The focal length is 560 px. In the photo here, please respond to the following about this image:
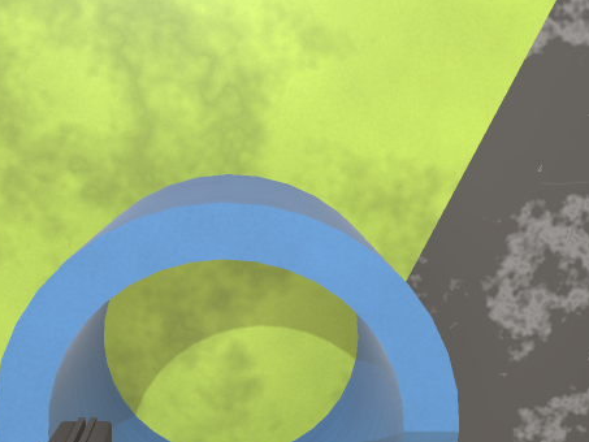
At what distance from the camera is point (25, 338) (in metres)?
0.113

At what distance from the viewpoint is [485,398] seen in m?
0.179

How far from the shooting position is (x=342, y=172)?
0.161 m

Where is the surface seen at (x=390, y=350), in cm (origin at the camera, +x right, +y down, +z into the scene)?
(2.0, 2.7, 12.0)

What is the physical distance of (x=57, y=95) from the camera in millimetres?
149

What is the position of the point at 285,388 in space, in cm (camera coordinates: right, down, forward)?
(-0.3, 5.0, 17.2)

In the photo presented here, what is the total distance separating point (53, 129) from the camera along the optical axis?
5.92 inches

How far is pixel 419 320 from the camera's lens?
0.120 metres

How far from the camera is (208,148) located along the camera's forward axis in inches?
6.13

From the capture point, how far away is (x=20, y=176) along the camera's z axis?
15.2cm

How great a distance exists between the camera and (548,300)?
0.572ft
